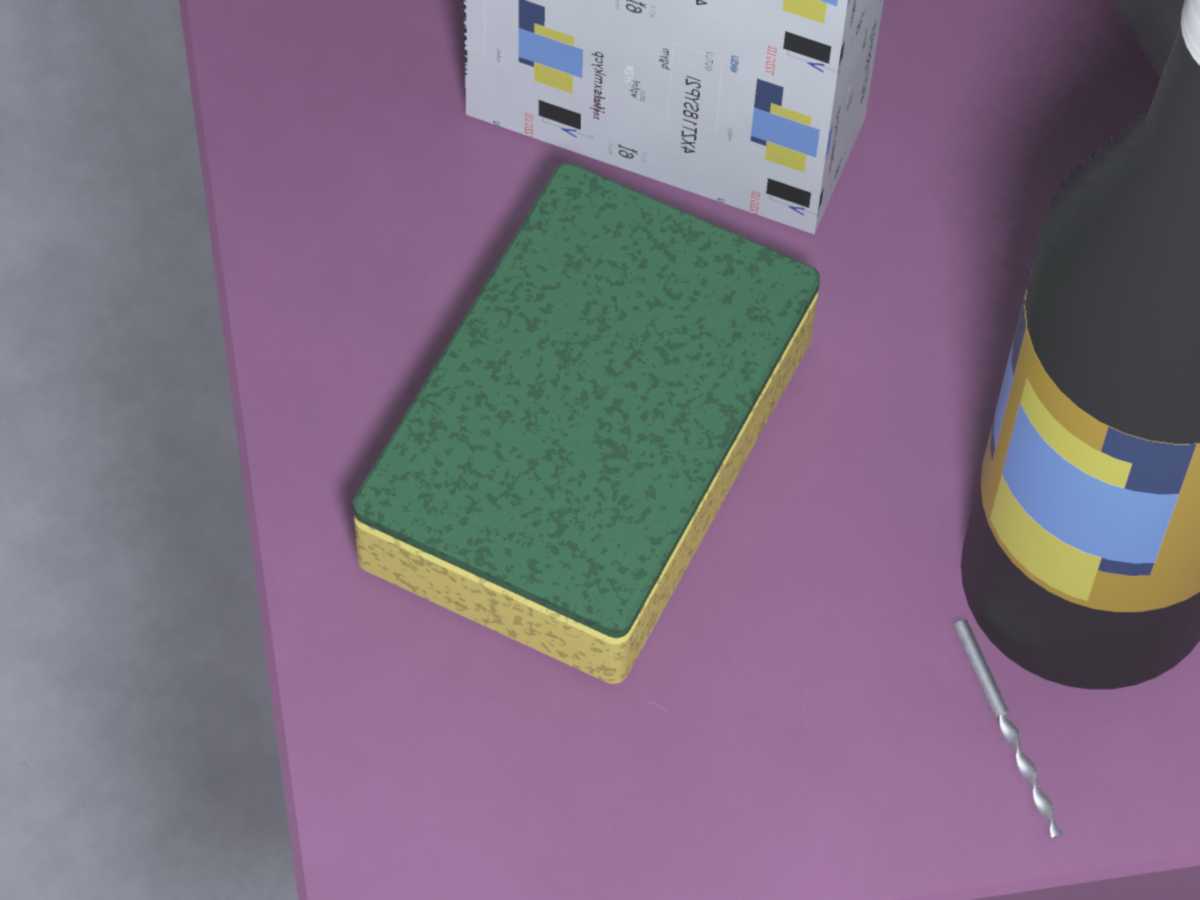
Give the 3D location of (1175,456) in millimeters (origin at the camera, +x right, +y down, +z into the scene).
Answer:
(116, 1, 693)

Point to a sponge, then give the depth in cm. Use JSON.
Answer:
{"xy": [586, 421], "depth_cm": 78.6}

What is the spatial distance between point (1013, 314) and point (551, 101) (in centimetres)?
12.4

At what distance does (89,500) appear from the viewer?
1559 millimetres

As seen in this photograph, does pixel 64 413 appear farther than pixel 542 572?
Yes

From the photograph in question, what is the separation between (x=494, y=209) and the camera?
84.9cm

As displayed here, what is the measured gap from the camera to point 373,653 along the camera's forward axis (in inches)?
31.09

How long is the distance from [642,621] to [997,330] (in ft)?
0.412

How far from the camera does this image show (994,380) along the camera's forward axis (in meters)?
0.829

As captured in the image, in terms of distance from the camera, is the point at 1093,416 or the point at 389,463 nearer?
the point at 1093,416

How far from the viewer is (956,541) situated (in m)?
0.807

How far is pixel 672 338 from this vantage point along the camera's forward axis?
31.37 inches

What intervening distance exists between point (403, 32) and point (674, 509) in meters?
0.169

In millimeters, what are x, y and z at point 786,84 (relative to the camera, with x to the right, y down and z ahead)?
(43, -85, 799)

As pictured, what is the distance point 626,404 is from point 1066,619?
0.111 meters

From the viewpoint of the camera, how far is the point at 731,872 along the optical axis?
30.13 inches

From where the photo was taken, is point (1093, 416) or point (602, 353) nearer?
point (1093, 416)

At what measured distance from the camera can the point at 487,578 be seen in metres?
0.770
